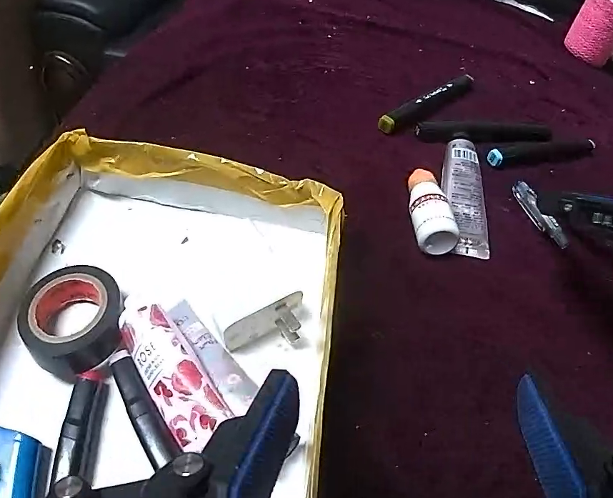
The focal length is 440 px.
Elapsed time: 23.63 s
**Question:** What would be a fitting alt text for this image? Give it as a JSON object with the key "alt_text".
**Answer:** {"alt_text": "Gripper above a maroon-covered table with a yellow-edged white box of small items and several markers, a bottle and a tube beside it"}

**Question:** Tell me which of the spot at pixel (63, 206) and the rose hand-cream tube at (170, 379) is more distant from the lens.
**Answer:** spot at pixel (63, 206)

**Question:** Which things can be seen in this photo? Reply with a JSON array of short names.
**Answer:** ["white box with yellow tape on its rim", "roll of black tape", "tube with a rose design", "pale tube", "white plug adapter", "markers", "white bottle with an orange cap", "silvery tube with a black cap", "dark maroon cloth", "gripper fingers", "pink object", "blue object"]

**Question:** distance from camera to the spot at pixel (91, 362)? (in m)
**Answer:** 0.186

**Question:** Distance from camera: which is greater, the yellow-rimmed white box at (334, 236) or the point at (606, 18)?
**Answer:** point at (606, 18)

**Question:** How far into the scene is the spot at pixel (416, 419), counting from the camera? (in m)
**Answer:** 0.205

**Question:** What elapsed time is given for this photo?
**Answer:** 23.63 s

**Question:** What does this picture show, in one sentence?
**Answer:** A gripper reaches over a maroon cloth where markers, a small bottle and a tube lie beside a yellow-rimmed white box holding tape, tubes and other small items.

